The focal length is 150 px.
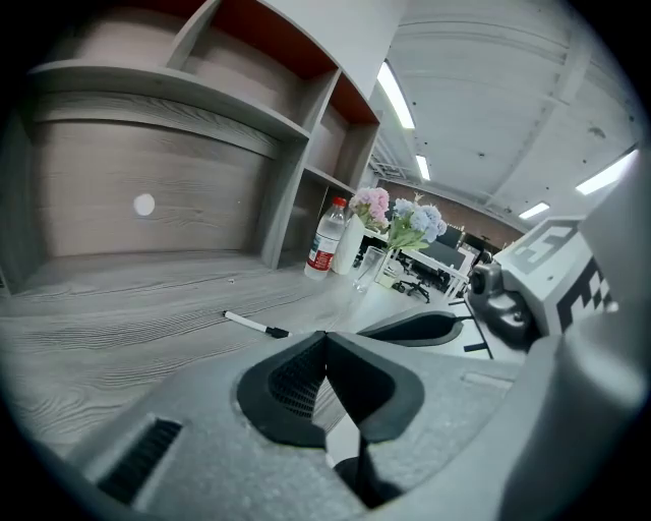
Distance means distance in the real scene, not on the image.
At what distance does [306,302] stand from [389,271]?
2.382 meters

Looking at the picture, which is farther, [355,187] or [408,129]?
[408,129]

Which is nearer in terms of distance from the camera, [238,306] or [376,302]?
[238,306]

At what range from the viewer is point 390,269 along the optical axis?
2.427m

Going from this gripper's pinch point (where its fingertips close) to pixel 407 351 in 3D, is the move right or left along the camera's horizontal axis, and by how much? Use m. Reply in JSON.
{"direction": "right", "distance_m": 0.032}

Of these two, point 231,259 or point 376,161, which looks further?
point 376,161

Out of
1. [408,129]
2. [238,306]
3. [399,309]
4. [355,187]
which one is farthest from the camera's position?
[408,129]

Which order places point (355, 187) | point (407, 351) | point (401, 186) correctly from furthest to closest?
point (401, 186), point (355, 187), point (407, 351)

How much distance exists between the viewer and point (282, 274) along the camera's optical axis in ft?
1.281

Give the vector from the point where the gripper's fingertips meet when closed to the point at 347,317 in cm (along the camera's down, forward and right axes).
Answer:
(7.5, 20.4, 3.9)

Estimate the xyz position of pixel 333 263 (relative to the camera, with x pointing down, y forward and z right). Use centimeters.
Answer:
(1.7, 52.0, 2.6)

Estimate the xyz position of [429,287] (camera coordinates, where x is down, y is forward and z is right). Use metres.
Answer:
(0.713, 3.271, 2.525)

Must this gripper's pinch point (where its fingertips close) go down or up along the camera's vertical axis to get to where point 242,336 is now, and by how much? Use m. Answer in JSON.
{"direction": "down", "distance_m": 0.059}

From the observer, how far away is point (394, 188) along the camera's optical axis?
188.69 inches

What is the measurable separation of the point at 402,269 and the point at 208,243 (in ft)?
9.014

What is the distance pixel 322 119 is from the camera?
0.403m

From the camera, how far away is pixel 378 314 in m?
0.362

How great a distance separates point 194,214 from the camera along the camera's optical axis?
11.76 inches

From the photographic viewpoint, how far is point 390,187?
15.956ft

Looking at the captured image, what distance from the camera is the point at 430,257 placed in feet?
6.443

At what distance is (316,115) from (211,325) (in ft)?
1.482

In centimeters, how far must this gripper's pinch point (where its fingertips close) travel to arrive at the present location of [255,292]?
23.2

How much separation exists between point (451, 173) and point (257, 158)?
4.678 m

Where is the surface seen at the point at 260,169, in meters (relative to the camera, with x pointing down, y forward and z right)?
(-0.241, 0.365, -0.174)

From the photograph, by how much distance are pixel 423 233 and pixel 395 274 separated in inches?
90.47

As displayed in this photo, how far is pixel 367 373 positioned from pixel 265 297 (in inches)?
10.39

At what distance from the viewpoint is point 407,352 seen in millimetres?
63
